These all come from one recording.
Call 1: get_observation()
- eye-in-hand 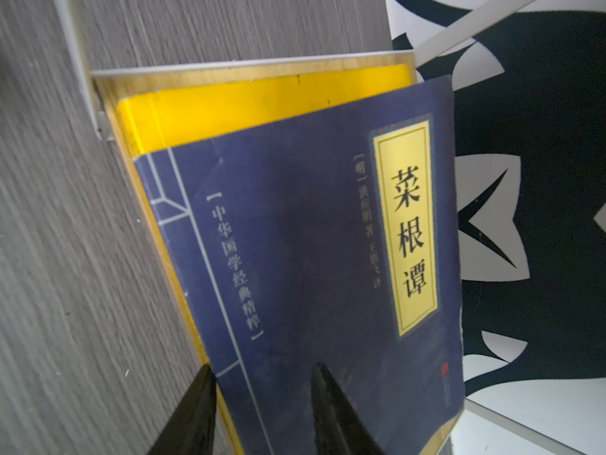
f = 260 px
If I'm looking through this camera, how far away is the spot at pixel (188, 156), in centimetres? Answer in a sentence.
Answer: Relative to the camera, the spot at pixel (188, 156) sits at a depth of 7.0 centimetres.
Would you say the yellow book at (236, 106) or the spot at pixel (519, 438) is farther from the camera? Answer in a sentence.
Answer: Of the yellow book at (236, 106) and the spot at pixel (519, 438), the camera is farther from the spot at pixel (519, 438).
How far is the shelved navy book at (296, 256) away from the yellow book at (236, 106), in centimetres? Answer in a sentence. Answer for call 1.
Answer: The segment joining the shelved navy book at (296, 256) and the yellow book at (236, 106) has a length of 5.7 centimetres.
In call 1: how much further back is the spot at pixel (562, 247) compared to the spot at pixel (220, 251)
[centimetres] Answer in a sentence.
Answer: Along the depth axis, the spot at pixel (562, 247) lies beyond the spot at pixel (220, 251) by 16.7 centimetres.
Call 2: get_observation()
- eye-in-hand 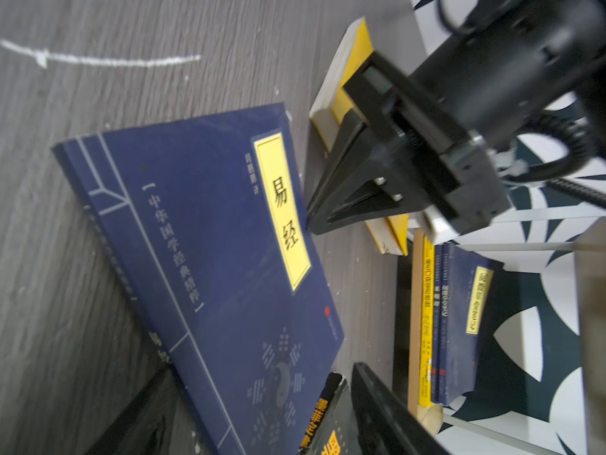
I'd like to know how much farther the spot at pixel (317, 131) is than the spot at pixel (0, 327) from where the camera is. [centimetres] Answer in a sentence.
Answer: The depth of the spot at pixel (317, 131) exceeds that of the spot at pixel (0, 327) by 15.8 centimetres.
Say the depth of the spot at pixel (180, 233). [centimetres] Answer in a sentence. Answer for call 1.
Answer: Seen from the camera, the spot at pixel (180, 233) lies at a depth of 7.1 centimetres.
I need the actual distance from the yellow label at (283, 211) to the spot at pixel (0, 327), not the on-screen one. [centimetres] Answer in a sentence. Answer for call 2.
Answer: The yellow label at (283, 211) and the spot at pixel (0, 327) are 13.1 centimetres apart.
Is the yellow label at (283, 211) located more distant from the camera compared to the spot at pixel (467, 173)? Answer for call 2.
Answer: yep
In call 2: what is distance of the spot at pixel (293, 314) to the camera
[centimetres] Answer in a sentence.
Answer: The z-distance from the camera to the spot at pixel (293, 314) is 17.0 centimetres.
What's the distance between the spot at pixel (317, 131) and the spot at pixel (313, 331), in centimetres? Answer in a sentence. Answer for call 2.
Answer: Between the spot at pixel (317, 131) and the spot at pixel (313, 331), the distance is 15.3 centimetres.
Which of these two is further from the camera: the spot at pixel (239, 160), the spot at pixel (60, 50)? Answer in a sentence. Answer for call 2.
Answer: Between the spot at pixel (60, 50) and the spot at pixel (239, 160), the one that lies farther from the camera is the spot at pixel (239, 160).
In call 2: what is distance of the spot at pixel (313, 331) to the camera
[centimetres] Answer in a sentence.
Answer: The spot at pixel (313, 331) appears at a camera distance of 19.0 centimetres.
